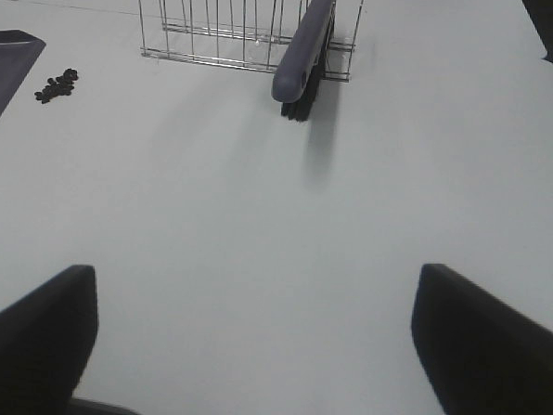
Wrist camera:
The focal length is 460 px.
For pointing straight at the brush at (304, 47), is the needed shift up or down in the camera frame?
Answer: up
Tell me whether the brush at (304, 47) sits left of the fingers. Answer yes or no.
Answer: no
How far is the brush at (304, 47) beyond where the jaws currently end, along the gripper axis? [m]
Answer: 0.363
